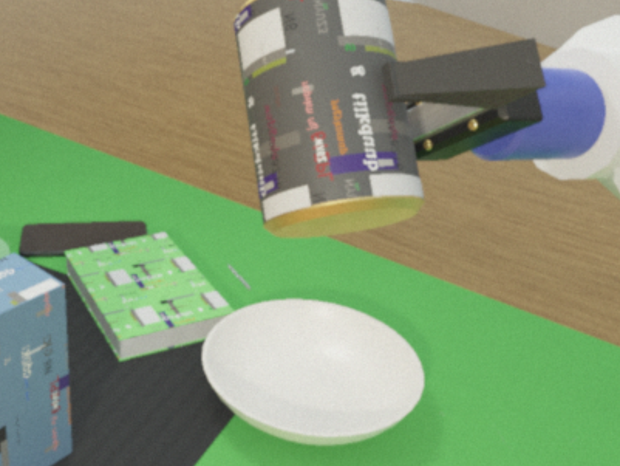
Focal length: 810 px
The image puts pixel (589, 157) at a depth of 0.469 m.
The image puts the bowl at (313, 370) at a depth of 0.761 m.
The image puts the book at (146, 294) at a depth of 0.804 m.
The image puts pixel (469, 205) at a depth of 2.601 m.
The image puts pixel (220, 375) at a depth of 0.710 m.
The image puts pixel (577, 62) at a depth of 0.471 m.
Looking through the camera, pixel (6, 335) is about 0.535 m away.
Pixel (537, 112) appears at a camera distance of 0.410 m.
